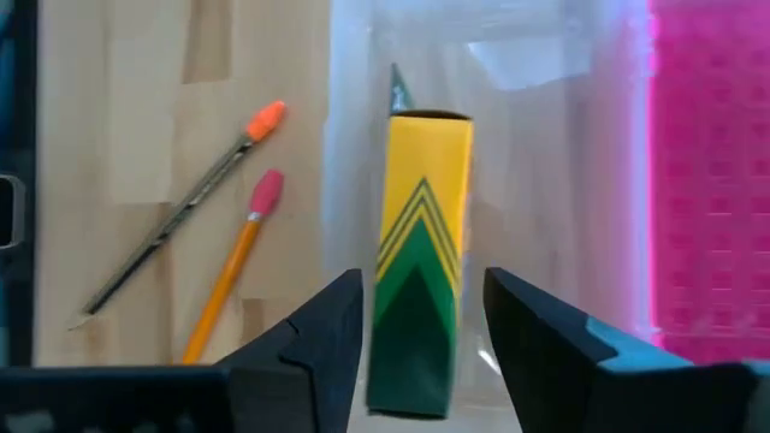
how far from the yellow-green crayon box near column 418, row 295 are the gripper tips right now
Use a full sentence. The gap from the gripper tips to the yellow-green crayon box near column 418, row 295 is around 0.6 cm.
